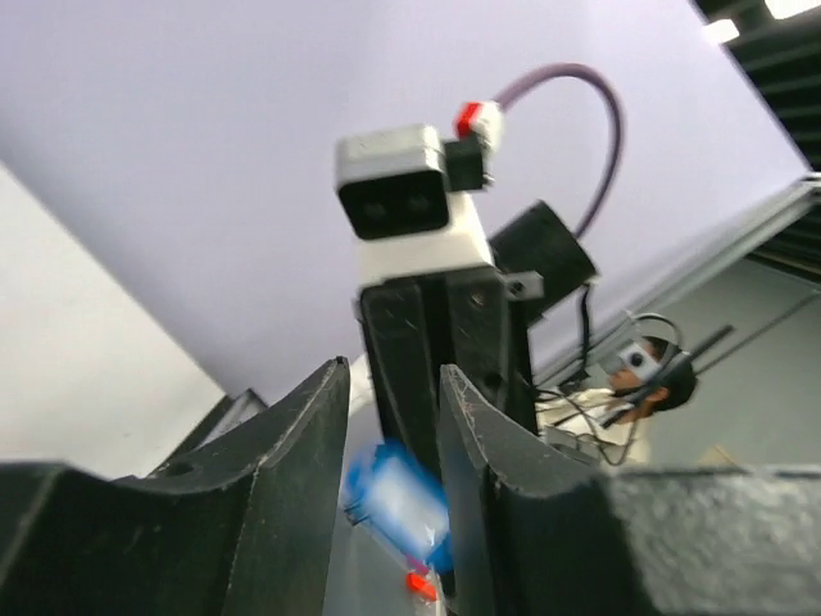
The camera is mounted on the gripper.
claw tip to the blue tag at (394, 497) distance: 48 millimetres
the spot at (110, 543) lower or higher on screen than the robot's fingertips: lower
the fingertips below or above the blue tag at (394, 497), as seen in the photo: above
